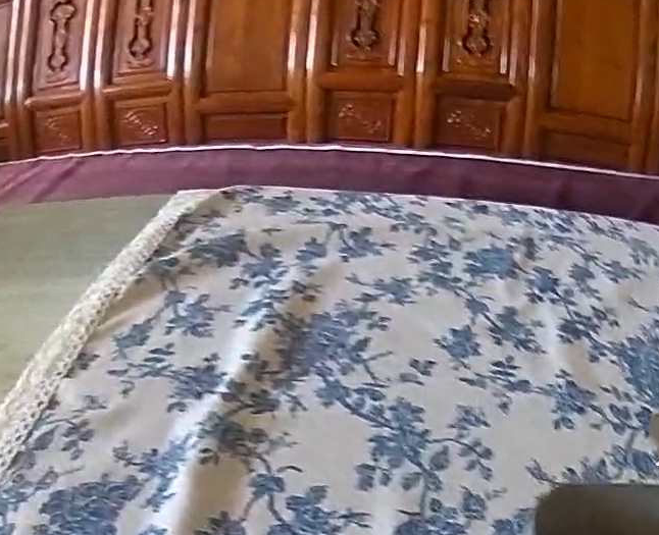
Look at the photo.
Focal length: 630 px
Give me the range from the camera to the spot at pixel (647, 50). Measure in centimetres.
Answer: 116.1
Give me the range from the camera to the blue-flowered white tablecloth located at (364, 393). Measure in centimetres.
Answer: 36.5
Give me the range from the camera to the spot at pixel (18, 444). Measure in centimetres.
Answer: 33.8
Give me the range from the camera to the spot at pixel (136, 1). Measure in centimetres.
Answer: 131.4
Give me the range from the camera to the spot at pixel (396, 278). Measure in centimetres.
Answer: 50.5
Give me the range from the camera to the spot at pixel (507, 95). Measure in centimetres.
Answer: 123.8
